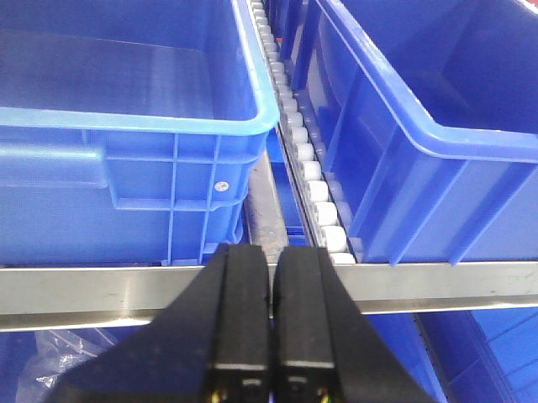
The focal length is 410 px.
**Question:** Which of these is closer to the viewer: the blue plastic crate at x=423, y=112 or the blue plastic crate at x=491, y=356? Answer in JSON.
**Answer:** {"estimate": "blue plastic crate at x=423, y=112"}

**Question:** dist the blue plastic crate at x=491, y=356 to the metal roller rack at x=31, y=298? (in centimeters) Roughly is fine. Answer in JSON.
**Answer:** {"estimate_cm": 81}

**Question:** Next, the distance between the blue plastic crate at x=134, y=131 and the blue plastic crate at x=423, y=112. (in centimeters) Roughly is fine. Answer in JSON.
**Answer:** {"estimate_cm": 20}

